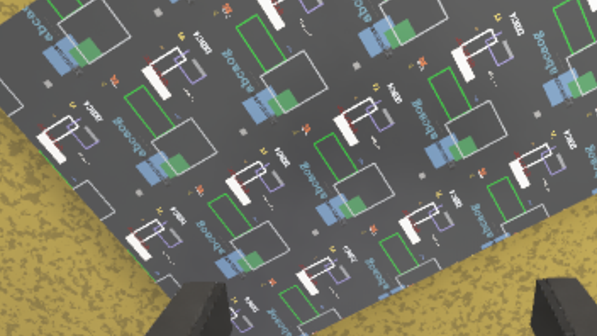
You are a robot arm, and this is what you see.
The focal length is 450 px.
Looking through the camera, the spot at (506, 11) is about 15 cm away.
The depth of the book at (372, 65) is 16 cm.
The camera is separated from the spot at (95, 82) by 18 cm.
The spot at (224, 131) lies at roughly 18 cm from the camera.
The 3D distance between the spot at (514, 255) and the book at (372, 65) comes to 12 cm.
